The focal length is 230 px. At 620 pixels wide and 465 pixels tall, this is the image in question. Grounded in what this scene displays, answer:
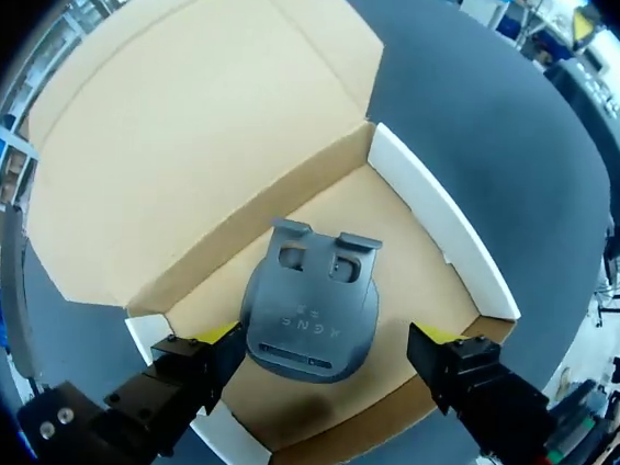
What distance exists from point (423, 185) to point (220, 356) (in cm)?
13.9

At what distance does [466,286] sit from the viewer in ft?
0.427

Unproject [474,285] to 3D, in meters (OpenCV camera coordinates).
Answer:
(0.109, 0.034, 0.122)

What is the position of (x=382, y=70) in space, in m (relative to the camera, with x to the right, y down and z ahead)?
(0.069, -0.165, 0.183)

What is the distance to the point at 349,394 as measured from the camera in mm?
125

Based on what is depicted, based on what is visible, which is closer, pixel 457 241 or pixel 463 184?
pixel 457 241

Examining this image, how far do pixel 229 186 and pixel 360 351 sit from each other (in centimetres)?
12.4

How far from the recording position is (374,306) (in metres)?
0.136

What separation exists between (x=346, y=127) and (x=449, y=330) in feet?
0.482

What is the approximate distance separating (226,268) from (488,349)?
0.155 metres

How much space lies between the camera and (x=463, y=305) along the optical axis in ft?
0.425

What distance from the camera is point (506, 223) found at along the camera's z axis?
0.139 m

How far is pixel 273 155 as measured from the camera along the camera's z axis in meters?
0.116

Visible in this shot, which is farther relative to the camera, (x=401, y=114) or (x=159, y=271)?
(x=401, y=114)

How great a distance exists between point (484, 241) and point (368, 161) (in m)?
0.108

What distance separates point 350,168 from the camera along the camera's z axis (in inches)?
5.92

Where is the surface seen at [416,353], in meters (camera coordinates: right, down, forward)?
(0.050, 0.057, 0.090)

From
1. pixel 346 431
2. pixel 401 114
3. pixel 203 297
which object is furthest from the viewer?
pixel 401 114

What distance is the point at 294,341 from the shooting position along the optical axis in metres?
0.121

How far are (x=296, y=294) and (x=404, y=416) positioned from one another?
0.100m

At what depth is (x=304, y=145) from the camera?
11.7 cm

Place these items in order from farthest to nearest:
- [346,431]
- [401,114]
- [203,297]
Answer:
[401,114], [203,297], [346,431]
